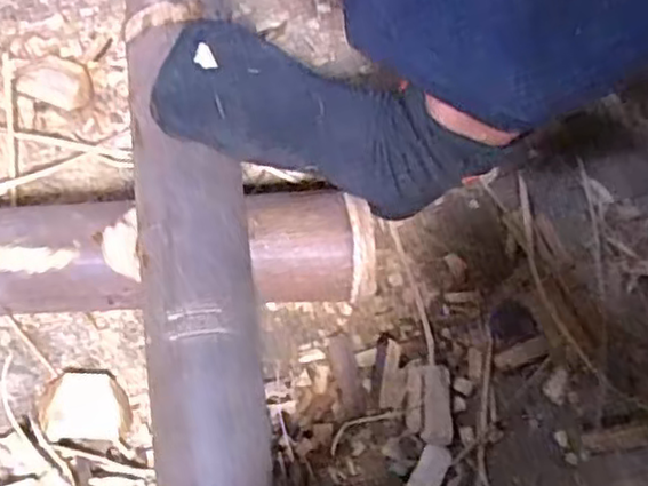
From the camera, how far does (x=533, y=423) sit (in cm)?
58.5

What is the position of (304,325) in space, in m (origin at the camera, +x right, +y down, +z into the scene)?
(-0.017, 0.061, 0.584)

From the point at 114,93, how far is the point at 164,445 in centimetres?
30.0

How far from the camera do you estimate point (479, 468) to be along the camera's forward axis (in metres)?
0.569

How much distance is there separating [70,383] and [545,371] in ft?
1.118

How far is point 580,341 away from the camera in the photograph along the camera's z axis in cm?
60.8

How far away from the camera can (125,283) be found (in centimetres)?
51.9

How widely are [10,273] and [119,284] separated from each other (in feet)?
0.242

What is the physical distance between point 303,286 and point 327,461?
0.122 meters

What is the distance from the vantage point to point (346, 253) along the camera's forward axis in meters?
0.542

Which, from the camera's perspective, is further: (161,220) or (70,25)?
(70,25)

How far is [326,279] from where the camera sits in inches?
21.63

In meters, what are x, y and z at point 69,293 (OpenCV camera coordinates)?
(-0.177, 0.035, 0.516)

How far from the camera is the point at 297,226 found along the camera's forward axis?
0.540m

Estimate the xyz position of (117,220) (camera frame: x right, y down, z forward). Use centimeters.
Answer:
(-14.3, -1.6, 52.0)

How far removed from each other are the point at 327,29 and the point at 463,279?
238mm

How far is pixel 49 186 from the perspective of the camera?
57.7cm

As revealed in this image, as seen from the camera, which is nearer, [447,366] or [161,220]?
[161,220]

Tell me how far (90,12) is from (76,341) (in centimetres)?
28.5

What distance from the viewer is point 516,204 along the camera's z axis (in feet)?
2.084
